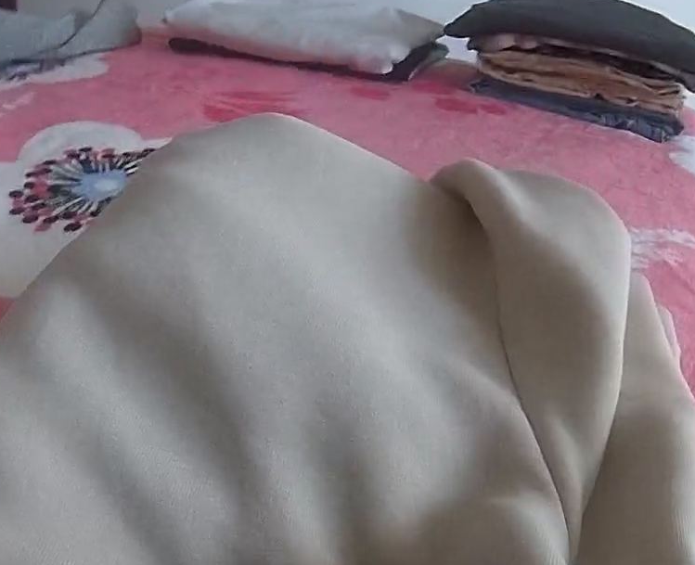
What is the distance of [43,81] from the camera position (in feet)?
2.206

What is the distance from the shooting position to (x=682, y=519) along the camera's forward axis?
15.4cm

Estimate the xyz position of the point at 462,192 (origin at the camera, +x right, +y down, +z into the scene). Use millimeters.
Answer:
(40, -32, 239)

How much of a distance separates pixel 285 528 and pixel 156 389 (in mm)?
47

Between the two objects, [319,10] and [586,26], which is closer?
[586,26]

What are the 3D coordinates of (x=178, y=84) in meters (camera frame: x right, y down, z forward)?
(-0.162, -0.202, 0.659)

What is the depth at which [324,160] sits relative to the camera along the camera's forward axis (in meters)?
0.237

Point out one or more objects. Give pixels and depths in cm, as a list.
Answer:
- grey garment (45, 33): 75.8 cm
- beige garment (314, 353): 17.2 cm

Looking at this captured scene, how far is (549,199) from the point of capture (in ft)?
0.792

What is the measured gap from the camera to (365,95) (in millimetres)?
679

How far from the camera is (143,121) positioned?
1.797ft

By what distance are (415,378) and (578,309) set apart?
6.0cm

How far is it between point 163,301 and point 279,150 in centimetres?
7.8

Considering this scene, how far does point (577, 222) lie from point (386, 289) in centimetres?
7.9

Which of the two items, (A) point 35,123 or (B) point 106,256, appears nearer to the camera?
(B) point 106,256

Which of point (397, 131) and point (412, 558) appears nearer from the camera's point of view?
point (412, 558)

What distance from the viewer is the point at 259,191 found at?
21.4cm

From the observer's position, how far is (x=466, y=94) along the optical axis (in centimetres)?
72.7
